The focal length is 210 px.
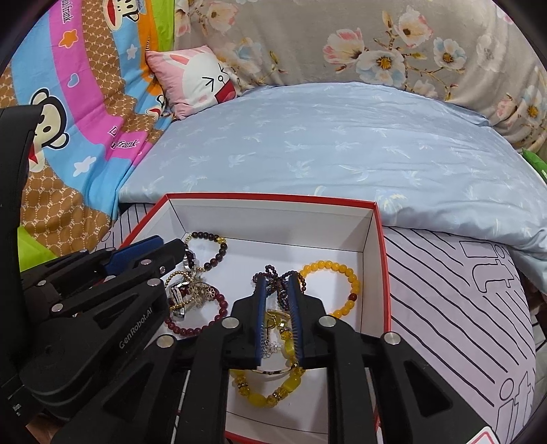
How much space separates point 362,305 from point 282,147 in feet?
0.900

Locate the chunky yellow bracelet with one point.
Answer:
(270,389)

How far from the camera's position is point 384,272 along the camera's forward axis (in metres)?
0.122

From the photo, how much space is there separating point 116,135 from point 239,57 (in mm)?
682

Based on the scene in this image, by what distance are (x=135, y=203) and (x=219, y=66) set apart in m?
0.765

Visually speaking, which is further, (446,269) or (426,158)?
(426,158)

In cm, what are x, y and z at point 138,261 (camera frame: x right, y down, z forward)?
(-8.0, 1.8, 10.5)

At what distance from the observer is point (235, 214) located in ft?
0.721

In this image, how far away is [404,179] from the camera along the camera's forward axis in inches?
9.28

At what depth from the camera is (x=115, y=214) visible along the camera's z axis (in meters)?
0.330

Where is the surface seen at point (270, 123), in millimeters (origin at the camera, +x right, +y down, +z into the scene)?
(-10, -248, 449)

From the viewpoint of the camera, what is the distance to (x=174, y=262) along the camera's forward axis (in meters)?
0.128

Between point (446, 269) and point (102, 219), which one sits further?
point (102, 219)

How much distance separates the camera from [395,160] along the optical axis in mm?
279

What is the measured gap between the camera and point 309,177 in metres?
0.265

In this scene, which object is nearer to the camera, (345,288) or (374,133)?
(345,288)

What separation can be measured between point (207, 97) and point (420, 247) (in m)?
0.851

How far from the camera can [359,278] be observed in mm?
187
